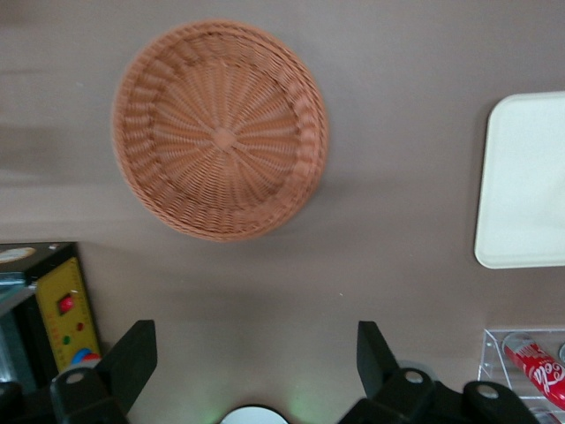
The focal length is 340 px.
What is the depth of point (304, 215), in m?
0.549
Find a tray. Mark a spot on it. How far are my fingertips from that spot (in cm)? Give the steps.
Where the fingertips would meet: at (259, 326), depth ≈ 16.3 cm
Tray: at (523, 185), depth ≈ 51.6 cm
Ahead = object depth - fingertip depth = 51.6 - 16.3 = 35.3 cm
Right of the fingertips ≈ 37.4 cm
Down from the fingertips ≈ -9.9 cm
Distance = sqrt(ahead^2 + right^2 + down^2) = sqrt(35.3^2 + 37.4^2 + (-9.9)^2) = 52.4 cm
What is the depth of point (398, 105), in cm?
49.3
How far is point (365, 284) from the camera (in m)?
0.581
